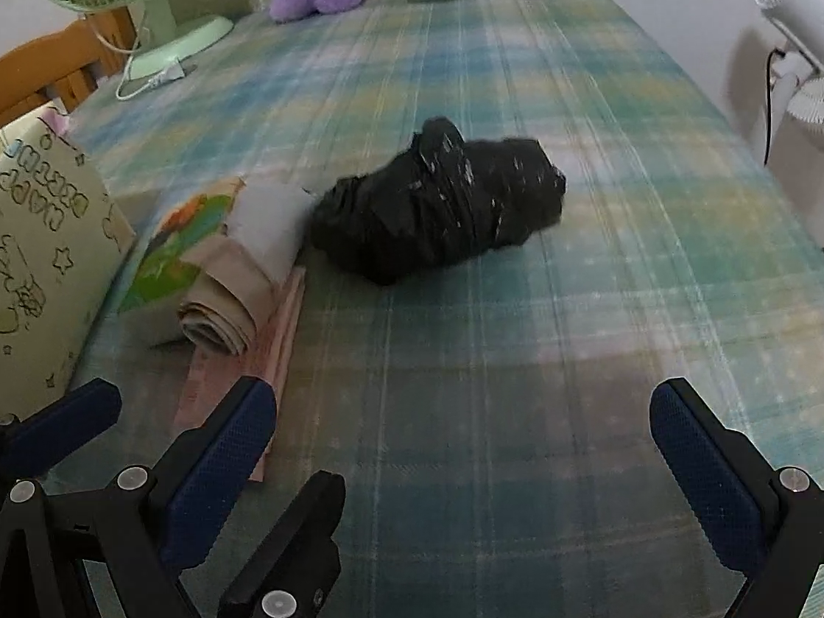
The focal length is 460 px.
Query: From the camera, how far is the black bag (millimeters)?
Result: 168 mm
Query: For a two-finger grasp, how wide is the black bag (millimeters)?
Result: 52 mm
